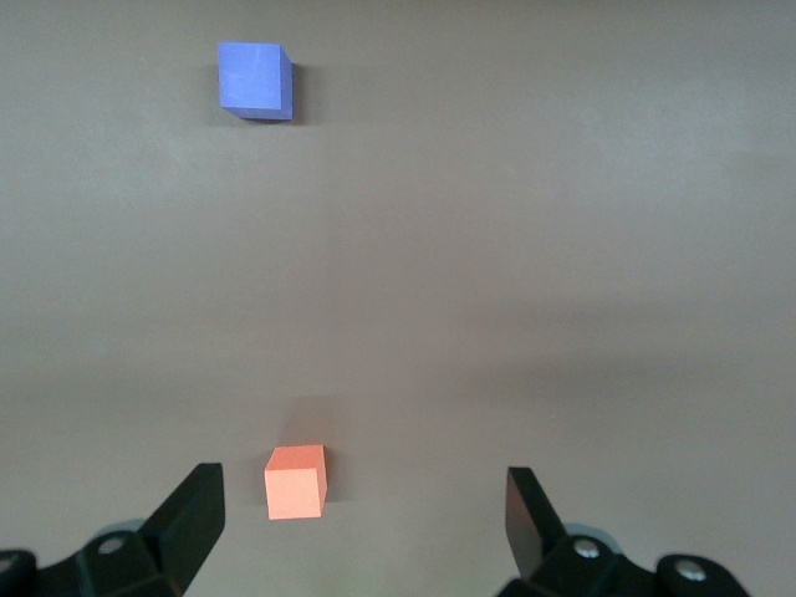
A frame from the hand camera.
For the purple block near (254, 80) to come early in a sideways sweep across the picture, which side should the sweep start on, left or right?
left

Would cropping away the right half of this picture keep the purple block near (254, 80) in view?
yes

